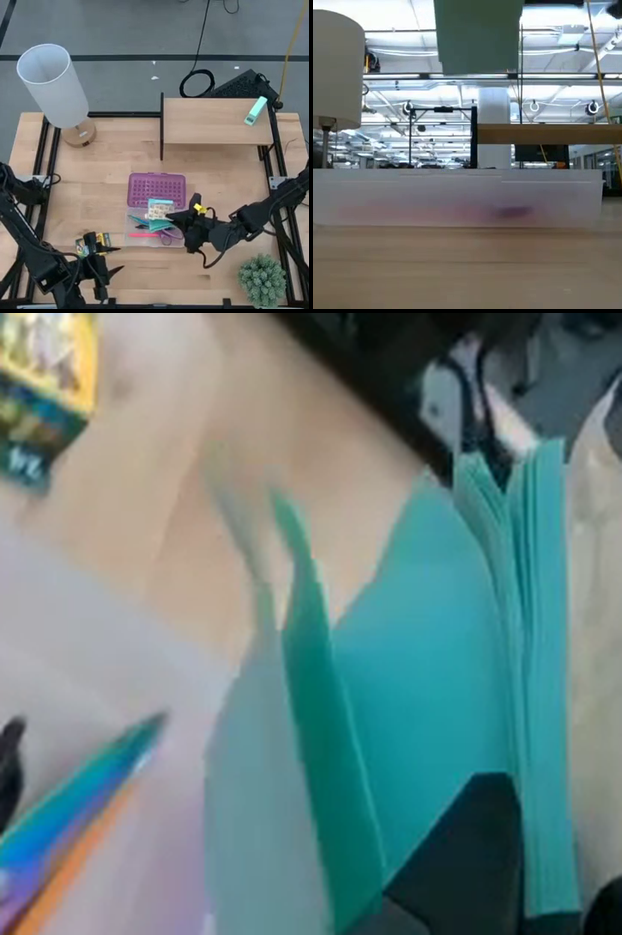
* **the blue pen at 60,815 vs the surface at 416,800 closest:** The surface at 416,800
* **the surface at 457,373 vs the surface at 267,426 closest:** The surface at 267,426
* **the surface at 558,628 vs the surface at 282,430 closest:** The surface at 558,628
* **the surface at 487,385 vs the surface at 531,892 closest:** The surface at 531,892
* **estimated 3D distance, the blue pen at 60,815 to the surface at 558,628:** 0.204 meters
